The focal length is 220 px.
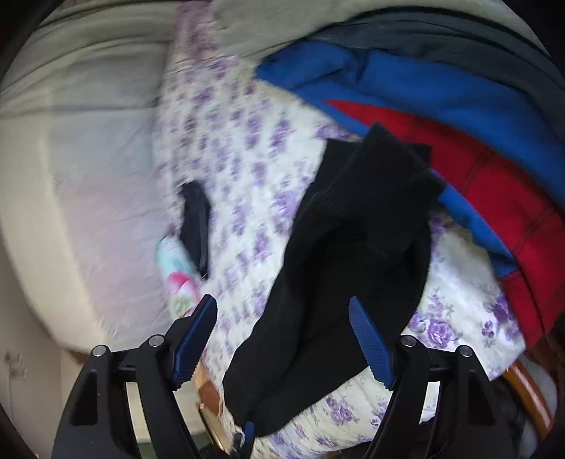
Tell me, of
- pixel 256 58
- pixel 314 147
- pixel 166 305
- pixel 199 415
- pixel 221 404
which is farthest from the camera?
pixel 199 415

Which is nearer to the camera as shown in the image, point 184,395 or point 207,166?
point 207,166

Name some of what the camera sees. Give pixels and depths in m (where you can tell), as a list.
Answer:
- pants (353, 230)
- sheet (230, 141): 0.409 m
- turquoise-and-pink folded cloth (176, 272): 0.797 m
- red garment (494, 184)

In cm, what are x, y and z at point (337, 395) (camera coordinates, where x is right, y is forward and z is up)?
(6.1, 19.5, -17.6)

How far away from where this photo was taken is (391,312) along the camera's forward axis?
0.459 ft

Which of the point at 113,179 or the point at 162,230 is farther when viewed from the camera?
the point at 162,230

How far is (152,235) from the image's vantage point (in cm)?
87.0

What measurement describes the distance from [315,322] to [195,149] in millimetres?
623

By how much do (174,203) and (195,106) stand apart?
14.74 inches

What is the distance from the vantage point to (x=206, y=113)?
1.692 ft

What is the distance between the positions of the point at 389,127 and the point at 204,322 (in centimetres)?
16.3

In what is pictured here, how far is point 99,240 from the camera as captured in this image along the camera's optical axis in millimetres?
717

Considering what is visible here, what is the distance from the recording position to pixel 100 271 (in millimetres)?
775

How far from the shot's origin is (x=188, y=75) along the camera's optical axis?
1.479ft

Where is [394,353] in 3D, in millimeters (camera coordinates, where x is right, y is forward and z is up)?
(41, 64, -41)

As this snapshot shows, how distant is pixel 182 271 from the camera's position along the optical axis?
2.646ft

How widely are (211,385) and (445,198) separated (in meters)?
1.145

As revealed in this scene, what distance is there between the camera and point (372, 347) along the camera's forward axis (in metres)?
0.077
